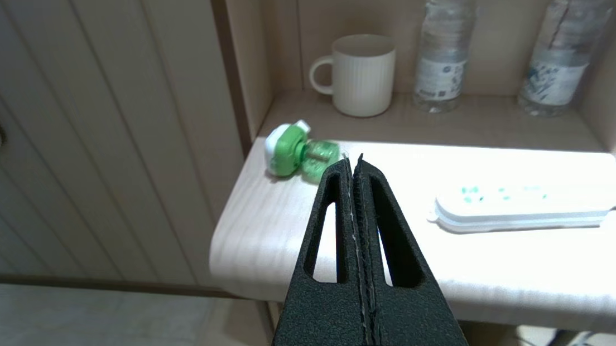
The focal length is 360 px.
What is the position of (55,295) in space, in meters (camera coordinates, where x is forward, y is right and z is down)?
(1.303, -0.901, 0.437)

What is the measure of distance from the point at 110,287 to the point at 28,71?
83.8 cm

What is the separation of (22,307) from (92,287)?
0.24 m

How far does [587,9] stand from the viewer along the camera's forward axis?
1.408 ft

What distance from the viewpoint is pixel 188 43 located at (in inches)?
24.06

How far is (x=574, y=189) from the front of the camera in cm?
36.2

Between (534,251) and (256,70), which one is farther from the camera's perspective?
(256,70)

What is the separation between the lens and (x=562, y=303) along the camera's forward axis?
0.33m

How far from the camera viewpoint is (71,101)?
76.1cm

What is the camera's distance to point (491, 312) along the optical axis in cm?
34.6

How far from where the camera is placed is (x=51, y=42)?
68.0 cm

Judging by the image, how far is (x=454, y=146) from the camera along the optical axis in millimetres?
480

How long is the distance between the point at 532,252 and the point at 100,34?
2.409 ft

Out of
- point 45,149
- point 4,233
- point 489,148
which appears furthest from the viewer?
point 4,233

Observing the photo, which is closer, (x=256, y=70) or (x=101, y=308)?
(x=256, y=70)

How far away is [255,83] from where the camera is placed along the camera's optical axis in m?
0.51

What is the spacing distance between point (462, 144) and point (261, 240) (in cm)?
29.6

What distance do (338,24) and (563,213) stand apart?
15.31 inches

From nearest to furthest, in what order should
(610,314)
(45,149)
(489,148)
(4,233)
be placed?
(610,314)
(489,148)
(45,149)
(4,233)

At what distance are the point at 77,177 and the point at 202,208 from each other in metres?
0.31

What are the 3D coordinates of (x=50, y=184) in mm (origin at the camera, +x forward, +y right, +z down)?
(952, -664, 31)

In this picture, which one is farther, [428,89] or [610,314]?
[428,89]

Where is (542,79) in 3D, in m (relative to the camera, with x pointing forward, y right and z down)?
(0.482, 0.317, -0.127)
